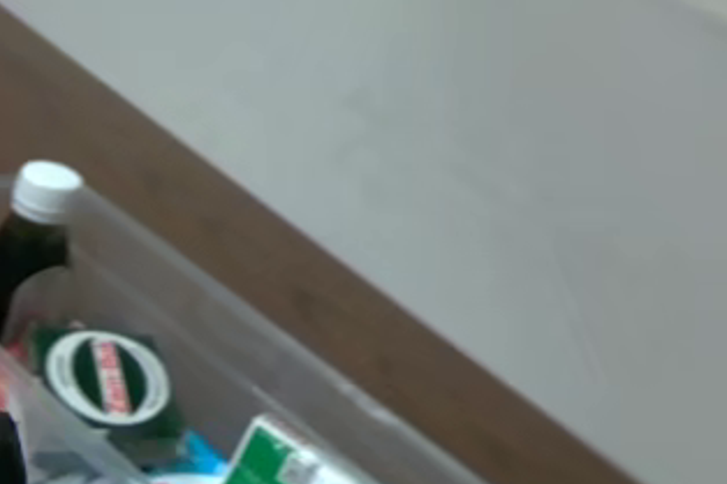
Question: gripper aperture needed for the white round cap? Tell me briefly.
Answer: The white round cap measures 2.7 cm across.

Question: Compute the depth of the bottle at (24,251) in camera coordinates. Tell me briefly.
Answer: The bottle at (24,251) lies at roughly 36.6 cm from the camera.

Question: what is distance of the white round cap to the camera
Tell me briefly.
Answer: Measured from the camera, the white round cap is 35.8 cm away.

